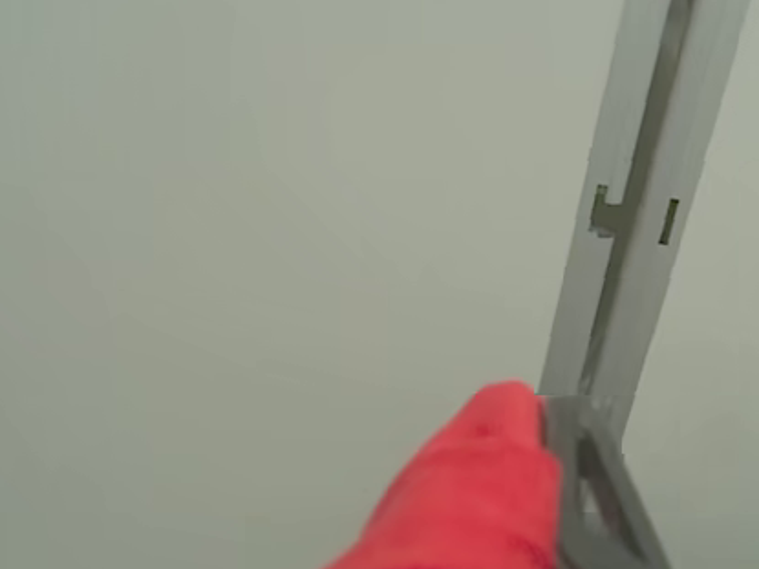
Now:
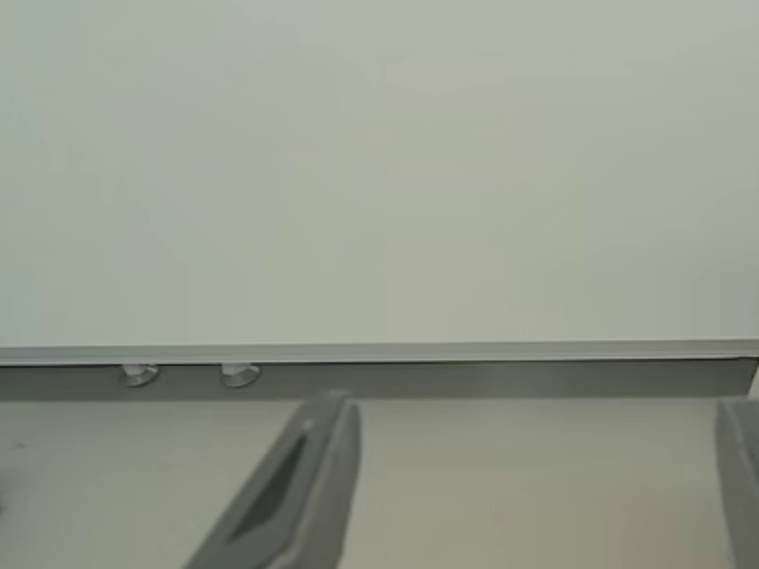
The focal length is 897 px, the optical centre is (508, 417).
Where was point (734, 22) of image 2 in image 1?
[409, 354]
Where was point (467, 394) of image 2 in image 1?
out of view
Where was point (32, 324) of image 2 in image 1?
out of view
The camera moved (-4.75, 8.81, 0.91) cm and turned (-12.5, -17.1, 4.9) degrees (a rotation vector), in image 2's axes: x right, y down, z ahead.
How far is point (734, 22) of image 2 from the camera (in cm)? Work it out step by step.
Match in image 1: (409, 354)
Lens distortion: small
Without the rotation = (409, 354) rotated by (12.5, 17.1, -4.9) degrees = (667, 145)
Shift in y = 145 − 22 = 123 px
Pixels from centre = 145 − 417 = -272 px
Depth = (focal length × move down − pixels from centre × move ahead) ÷ shift = (897 × 8.81 − (-272) × 0.91) ÷ 123 = (7902.57 − (-247.52)) ÷ 123 = 8150.09 ÷ 123 = 66.3 cm
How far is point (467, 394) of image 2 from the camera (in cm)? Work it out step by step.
Match in image 1: out of view, so can't triangulate
Depth by eye ≈ 92.3 cm
